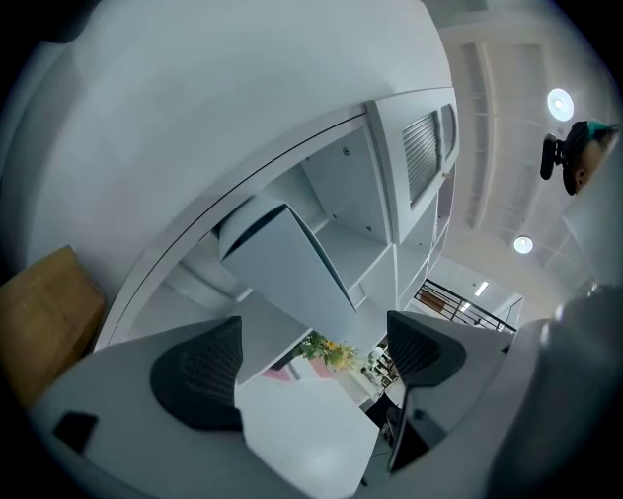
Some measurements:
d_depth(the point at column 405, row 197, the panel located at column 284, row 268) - 156 millimeters
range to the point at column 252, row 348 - 315 millimeters
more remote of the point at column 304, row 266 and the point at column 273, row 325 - The point at column 273, row 325
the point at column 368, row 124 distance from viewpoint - 175 millimeters
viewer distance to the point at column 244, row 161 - 125 millimeters
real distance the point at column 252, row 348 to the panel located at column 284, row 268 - 328 millimeters
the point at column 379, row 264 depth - 485 millimeters
